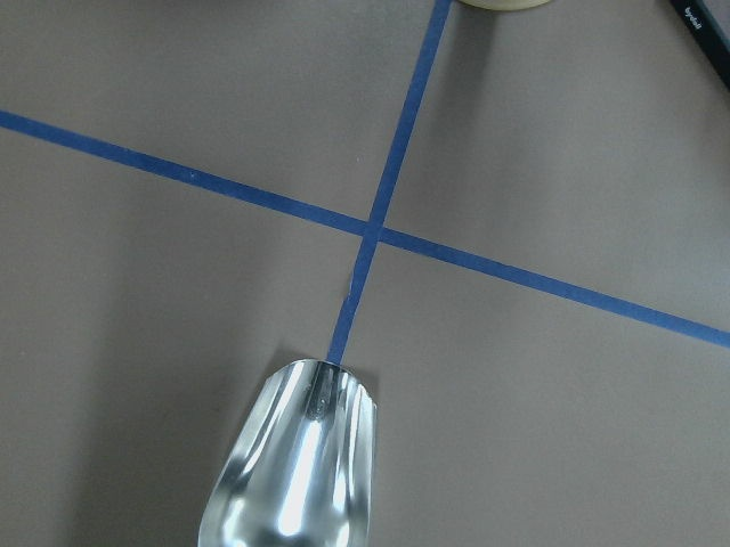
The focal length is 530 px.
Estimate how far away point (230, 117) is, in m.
0.330
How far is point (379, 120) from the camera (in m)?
0.337
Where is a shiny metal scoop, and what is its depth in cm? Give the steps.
Pixel: (292, 487)
Edge pixels: (232, 451), (373, 460)
Apparent size = sqrt((373 - 232)^2 + (460 - 451)^2) = 141 px
Actual size ≈ 8.8 cm
Distance = focal length * actual size / apparent size = 530 * 8.8 / 141 = 33.1 cm
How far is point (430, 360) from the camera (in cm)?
34.7
